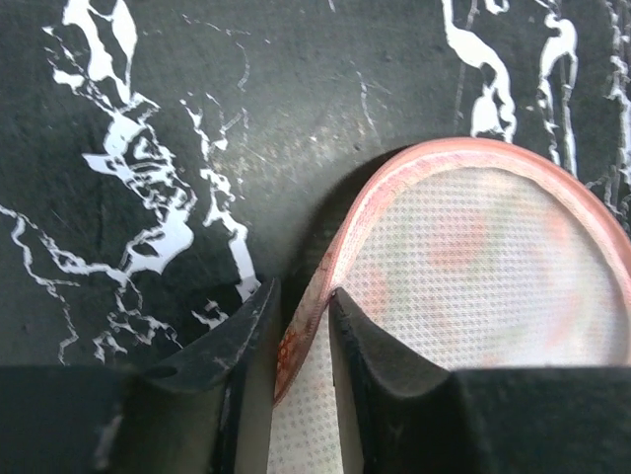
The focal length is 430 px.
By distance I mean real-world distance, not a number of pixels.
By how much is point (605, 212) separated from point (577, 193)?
18 millimetres

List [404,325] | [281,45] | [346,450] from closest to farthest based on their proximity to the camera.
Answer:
[346,450], [281,45], [404,325]

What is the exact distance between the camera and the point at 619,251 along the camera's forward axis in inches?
7.66

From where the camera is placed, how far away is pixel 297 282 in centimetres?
15.8

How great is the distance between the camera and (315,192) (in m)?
0.156

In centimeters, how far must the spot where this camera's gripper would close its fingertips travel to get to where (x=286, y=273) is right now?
1.2

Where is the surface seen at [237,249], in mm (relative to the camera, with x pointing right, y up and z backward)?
(-27, -4, -149)

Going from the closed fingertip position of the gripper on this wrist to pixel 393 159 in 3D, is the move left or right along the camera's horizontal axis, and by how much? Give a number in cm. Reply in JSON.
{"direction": "right", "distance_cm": 3.2}

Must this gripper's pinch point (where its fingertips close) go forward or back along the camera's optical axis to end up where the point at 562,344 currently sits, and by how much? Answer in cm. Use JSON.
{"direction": "forward", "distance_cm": 4.6}

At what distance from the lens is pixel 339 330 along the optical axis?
0.373 feet

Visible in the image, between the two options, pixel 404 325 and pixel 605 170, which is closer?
pixel 404 325

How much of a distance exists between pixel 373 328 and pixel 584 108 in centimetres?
16.0

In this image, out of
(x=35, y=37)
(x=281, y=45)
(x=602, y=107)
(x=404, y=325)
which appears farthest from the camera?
(x=602, y=107)

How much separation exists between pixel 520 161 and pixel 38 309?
184mm

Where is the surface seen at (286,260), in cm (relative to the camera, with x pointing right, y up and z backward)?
(-1.1, -0.8, -15.6)

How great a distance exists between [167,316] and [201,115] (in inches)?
2.71

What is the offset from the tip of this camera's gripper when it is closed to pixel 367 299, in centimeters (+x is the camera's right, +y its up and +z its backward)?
(2.4, -0.3, -1.1)

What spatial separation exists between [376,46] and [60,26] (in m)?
0.103

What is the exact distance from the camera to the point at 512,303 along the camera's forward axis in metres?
0.183

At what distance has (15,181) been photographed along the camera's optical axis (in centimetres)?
12.5

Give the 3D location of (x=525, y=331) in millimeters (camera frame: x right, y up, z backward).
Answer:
(92, -41, -187)

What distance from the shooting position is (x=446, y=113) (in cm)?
16.9

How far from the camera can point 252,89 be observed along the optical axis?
14.4 cm

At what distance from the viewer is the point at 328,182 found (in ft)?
0.515

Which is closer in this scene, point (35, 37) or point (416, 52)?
point (35, 37)

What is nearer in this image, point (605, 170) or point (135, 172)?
point (135, 172)

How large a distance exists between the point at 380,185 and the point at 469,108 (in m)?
0.056
